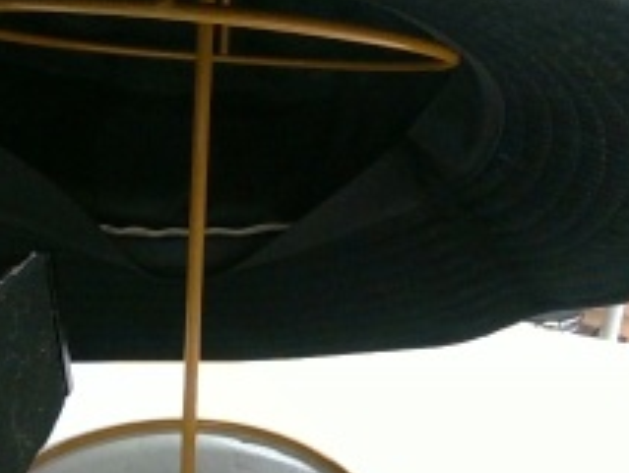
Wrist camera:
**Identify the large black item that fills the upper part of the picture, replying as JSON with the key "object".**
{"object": "hat"}

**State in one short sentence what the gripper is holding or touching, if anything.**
The gripper doesn't appear to be clearly holding anything, though a dark piece at the left edge is close to the black fabric item.

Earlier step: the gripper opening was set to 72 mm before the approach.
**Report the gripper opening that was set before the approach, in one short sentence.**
The gripper opening was set to 72 mm.

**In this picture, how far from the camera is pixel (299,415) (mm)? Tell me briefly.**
I'd estimate 341 millimetres.

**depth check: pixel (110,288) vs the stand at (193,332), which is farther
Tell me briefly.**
Pixel (110,288) is the farther one.

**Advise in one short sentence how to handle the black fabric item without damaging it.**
Grip it gently by the brim and lift it straight up so the fabric isn't crushed or snagged on the wire.

